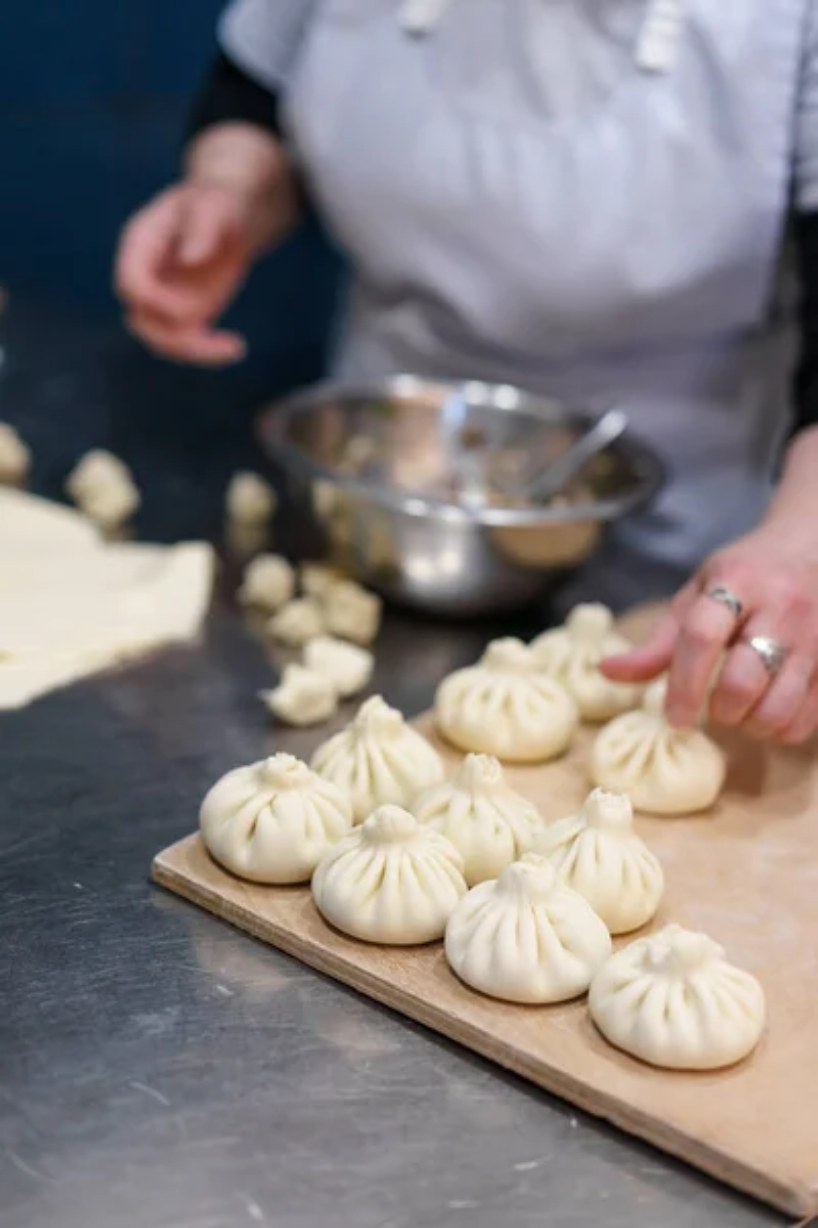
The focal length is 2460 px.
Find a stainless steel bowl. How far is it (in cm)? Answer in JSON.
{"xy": [448, 488], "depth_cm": 160.9}
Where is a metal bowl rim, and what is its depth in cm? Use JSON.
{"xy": [442, 508], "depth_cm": 147.3}
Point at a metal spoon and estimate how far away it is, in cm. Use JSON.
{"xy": [575, 457], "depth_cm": 160.5}
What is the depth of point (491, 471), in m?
1.62
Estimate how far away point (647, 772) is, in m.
1.34
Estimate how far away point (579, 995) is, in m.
1.20
